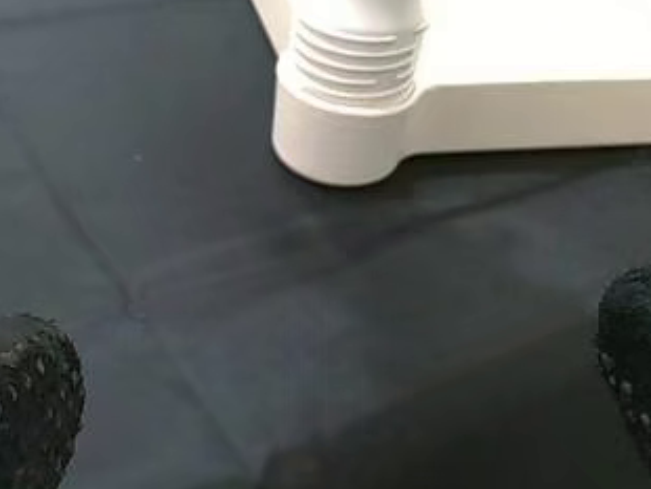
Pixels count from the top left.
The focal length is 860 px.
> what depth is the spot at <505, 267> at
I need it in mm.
289 millimeters.
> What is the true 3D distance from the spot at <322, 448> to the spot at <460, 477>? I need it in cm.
About 4.4 centimeters apart.
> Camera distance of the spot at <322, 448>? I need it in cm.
Approximately 22.4 centimeters.
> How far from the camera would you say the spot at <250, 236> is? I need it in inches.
Depth: 11.1 inches.
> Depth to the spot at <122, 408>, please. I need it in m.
I'd say 0.222 meters.
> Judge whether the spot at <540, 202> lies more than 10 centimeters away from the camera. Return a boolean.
true
